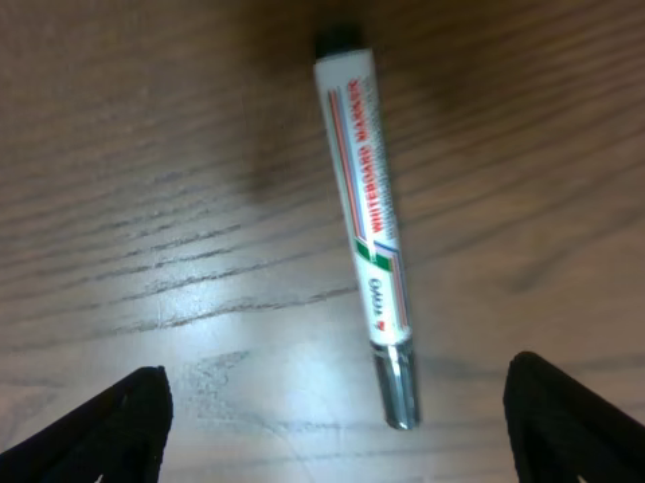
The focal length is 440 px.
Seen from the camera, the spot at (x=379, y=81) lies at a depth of 13.2 centimetres.
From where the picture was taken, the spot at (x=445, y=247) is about 15.2 centimetres away.
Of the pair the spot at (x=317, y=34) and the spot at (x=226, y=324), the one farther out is the spot at (x=226, y=324).
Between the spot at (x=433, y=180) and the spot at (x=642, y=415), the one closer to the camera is the spot at (x=433, y=180).
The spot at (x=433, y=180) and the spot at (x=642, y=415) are 14.1 centimetres apart.
